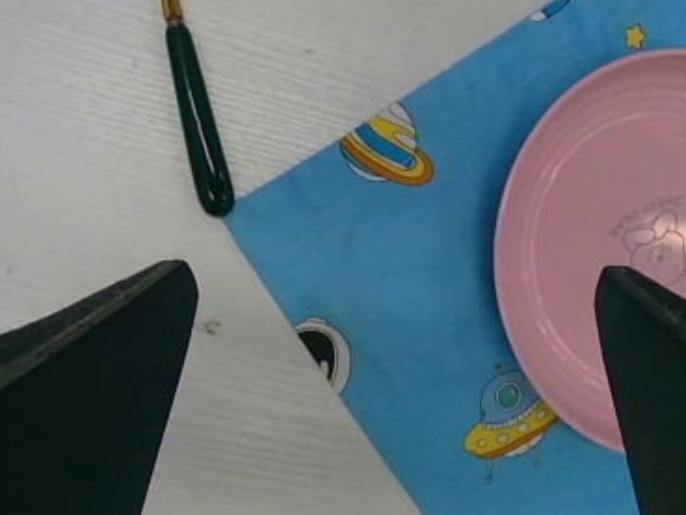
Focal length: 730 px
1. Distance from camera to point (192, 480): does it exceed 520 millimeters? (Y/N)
N
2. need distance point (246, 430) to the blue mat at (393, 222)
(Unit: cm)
approx. 11.3 centimeters
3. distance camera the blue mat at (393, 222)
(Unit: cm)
approx. 33.7 centimeters
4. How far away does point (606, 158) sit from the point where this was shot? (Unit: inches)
approx. 13.6 inches
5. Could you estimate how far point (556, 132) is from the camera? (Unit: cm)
approx. 33.4 centimeters
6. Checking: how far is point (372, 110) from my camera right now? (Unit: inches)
approx. 13.1 inches
